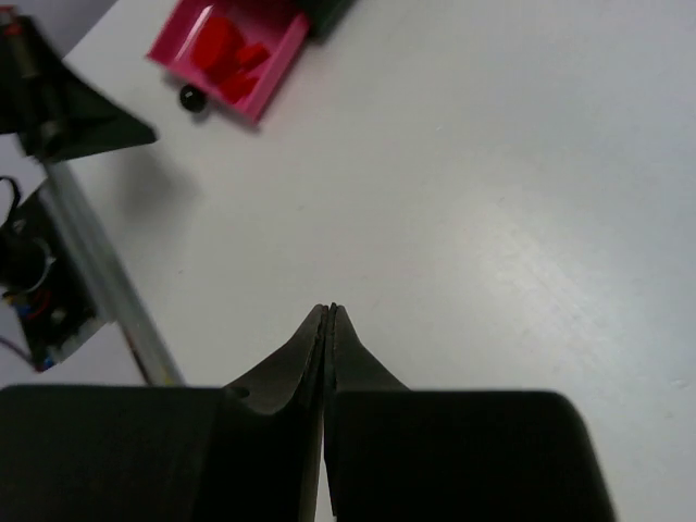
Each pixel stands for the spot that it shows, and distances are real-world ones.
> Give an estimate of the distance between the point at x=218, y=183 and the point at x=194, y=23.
roughly 0.212 metres
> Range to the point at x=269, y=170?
roughly 0.449 metres
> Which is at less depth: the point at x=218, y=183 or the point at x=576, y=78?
the point at x=576, y=78
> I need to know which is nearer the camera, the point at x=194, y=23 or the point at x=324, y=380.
the point at x=324, y=380
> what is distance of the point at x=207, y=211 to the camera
roughly 0.465 metres
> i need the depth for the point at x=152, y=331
roughly 0.458 metres
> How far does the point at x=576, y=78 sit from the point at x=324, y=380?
roughly 0.389 metres
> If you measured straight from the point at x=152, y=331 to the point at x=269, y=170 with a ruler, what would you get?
roughly 0.214 metres
